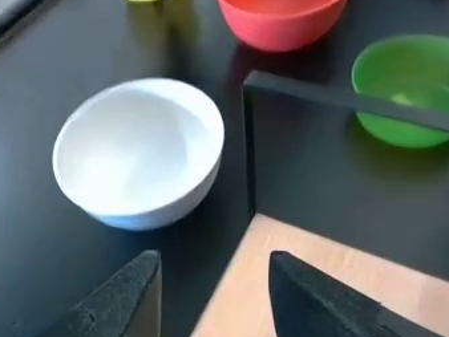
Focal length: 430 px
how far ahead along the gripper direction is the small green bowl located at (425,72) approx. 355 millimeters
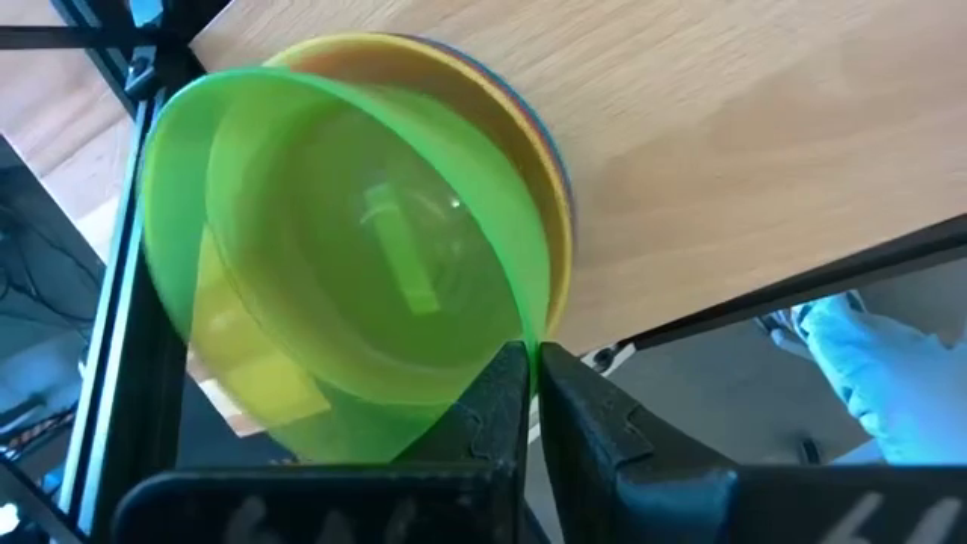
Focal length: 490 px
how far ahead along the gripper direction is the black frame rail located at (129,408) approx. 25 millimeters
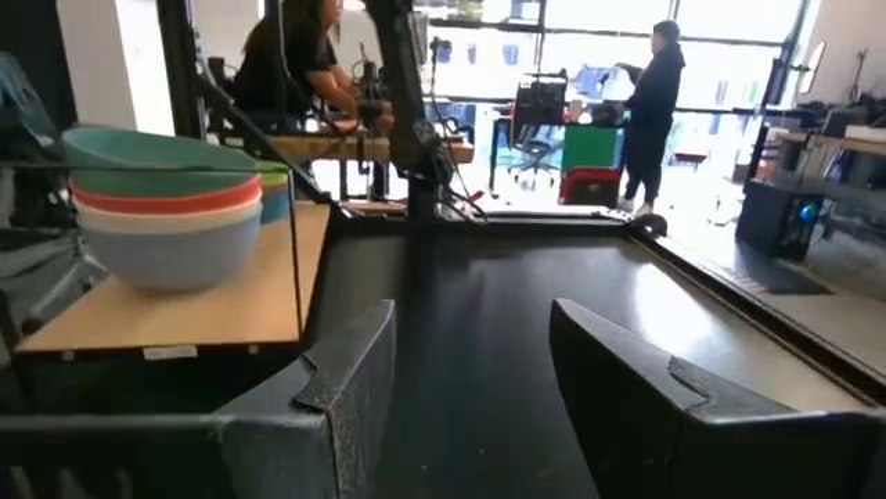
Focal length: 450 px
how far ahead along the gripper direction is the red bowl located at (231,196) approx. 296 millimeters
